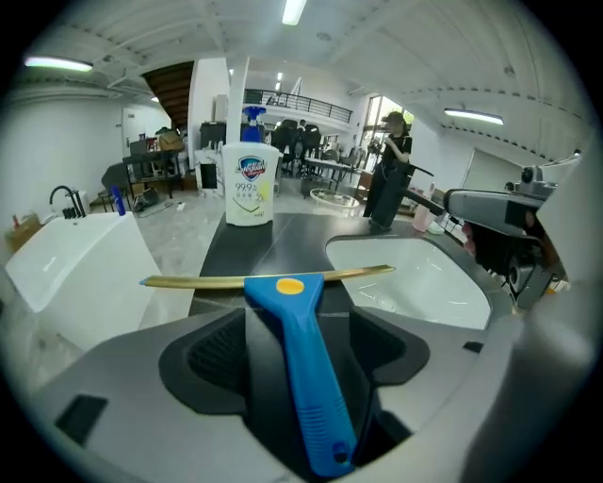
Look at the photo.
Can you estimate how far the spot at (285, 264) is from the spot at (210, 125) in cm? 349.7 centimeters
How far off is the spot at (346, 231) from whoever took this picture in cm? 32.3 centimeters
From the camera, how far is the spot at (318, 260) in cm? 22.9 centimeters
